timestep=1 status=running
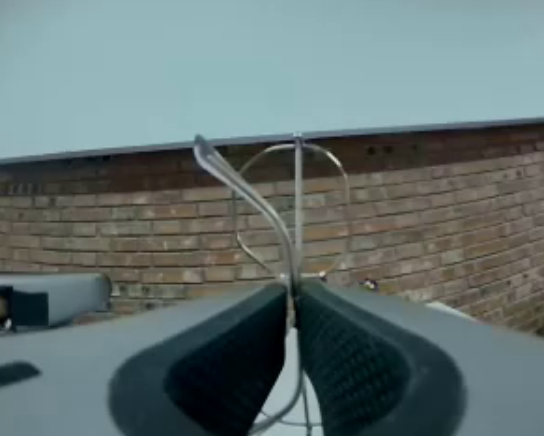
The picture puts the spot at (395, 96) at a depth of 910 millimetres.
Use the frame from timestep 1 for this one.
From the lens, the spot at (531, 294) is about 1030 millimetres away.
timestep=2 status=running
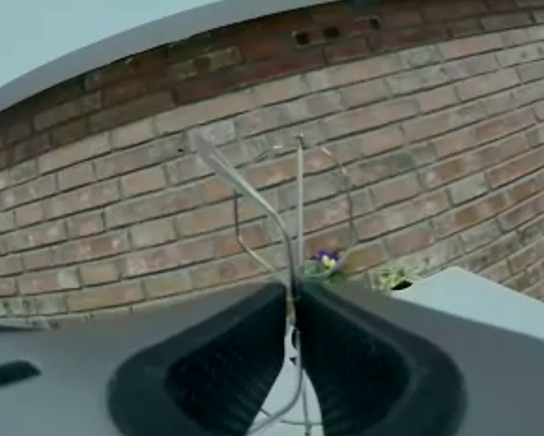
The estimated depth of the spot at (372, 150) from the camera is 594 millimetres.
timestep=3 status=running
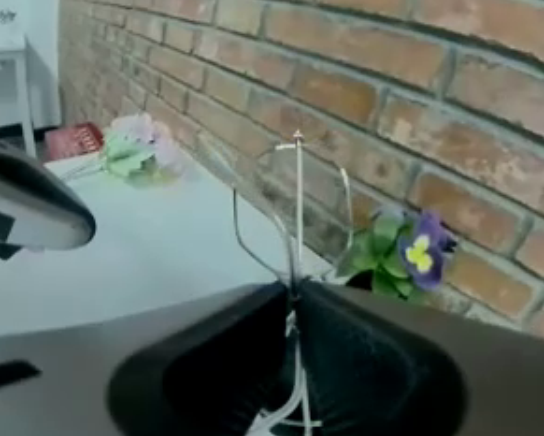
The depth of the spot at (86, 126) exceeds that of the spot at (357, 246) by 731 millimetres.
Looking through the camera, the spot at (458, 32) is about 183 millimetres away.
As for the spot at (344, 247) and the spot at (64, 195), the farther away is the spot at (344, 247).
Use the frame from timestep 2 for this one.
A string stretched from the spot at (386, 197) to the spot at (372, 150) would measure 109 millimetres.
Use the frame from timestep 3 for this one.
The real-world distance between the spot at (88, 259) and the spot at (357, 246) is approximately 297 millimetres.
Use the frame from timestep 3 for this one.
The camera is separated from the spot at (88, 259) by 310 millimetres.
